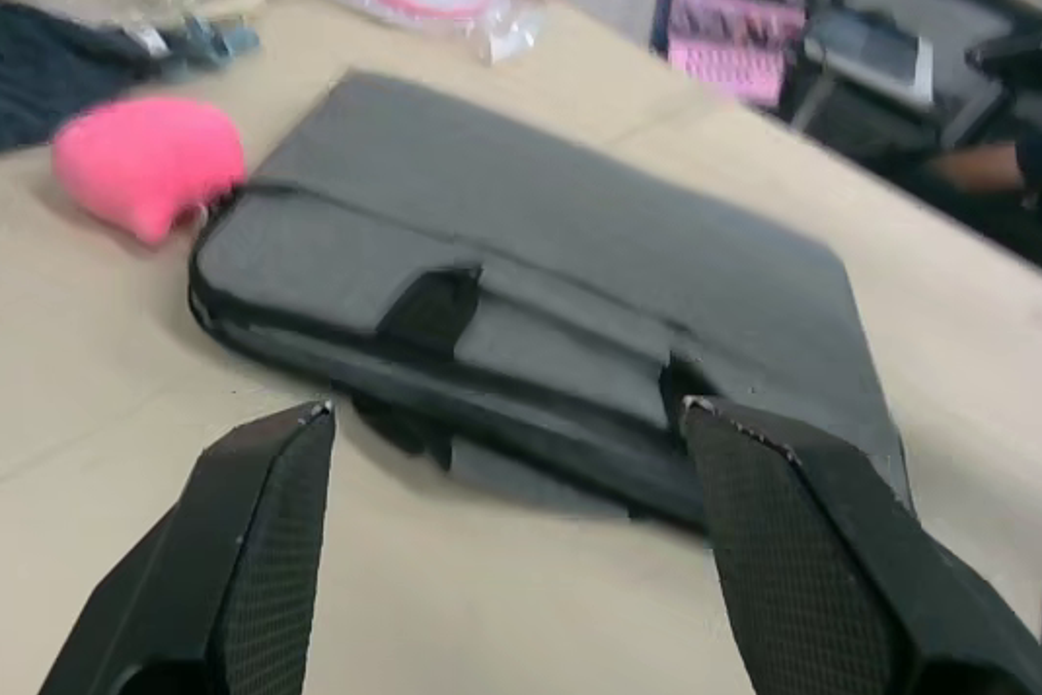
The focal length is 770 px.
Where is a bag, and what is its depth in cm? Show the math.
Pixel: (517, 298)
Opposite edges: (236, 202), (902, 457)
Apparent size = √((902 − 236)² + (457 − 202)²) = 713 px
Real size ≈ 38.3 cm
Depth = focal length × real size / apparent size = 770 × 38.3 / 713 = 41.4 cm
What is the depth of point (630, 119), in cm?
72.4
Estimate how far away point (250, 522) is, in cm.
6.8
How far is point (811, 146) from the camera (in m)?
0.815
